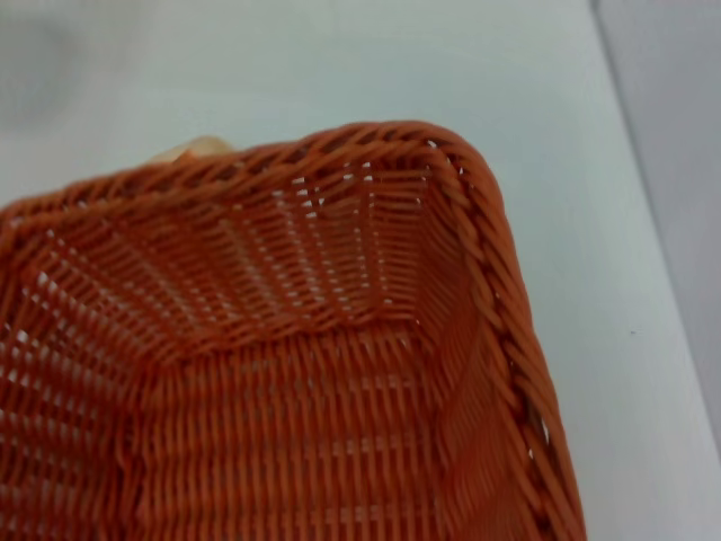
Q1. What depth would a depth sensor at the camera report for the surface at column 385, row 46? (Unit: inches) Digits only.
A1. 17.3

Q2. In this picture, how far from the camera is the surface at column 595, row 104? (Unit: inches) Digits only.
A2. 16.9

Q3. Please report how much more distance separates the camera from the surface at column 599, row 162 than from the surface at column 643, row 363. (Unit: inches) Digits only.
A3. 2.3

